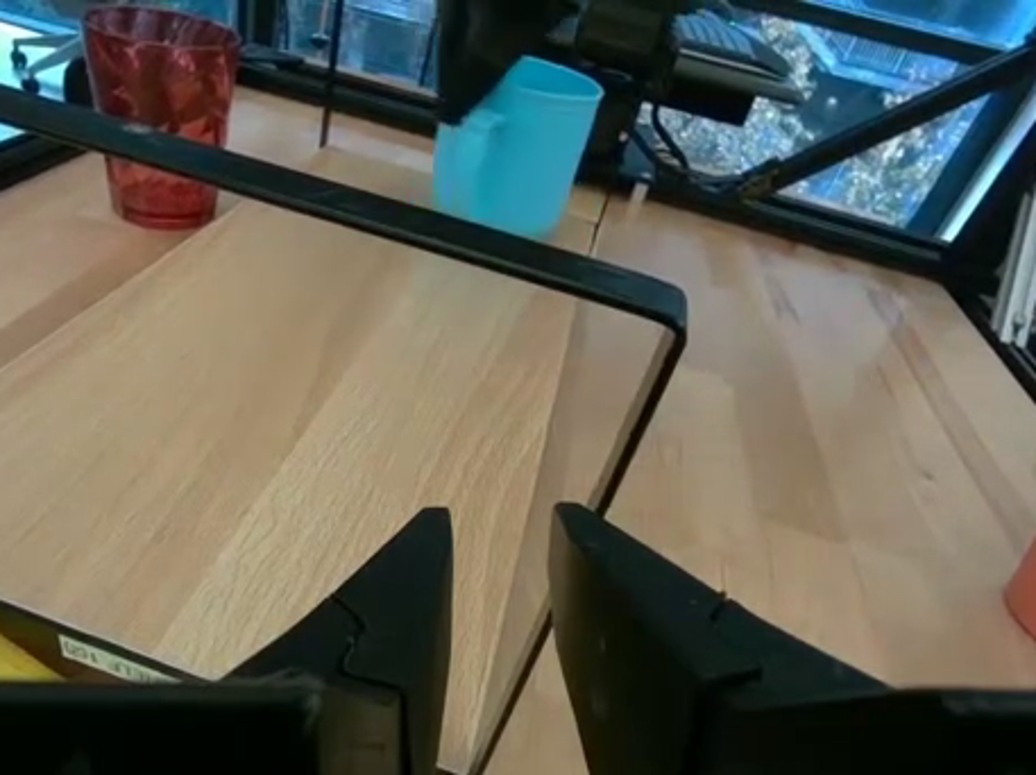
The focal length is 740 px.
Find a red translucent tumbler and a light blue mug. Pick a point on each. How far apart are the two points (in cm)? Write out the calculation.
Red translucent tumbler: at (159, 53), depth ≈ 41.4 cm
Light blue mug: at (508, 155), depth ≈ 40.0 cm
Gap across the image ≈ 20.6 cm
Depth gap = 41.4 - 40.0 = 1.4 cm
Straight-line distance = √(gap across the image² + depth gap²) = √(20.6² + 1.4²) = 20.6 cm
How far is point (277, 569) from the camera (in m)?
0.221
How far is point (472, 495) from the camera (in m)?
0.264
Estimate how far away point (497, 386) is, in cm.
32.7
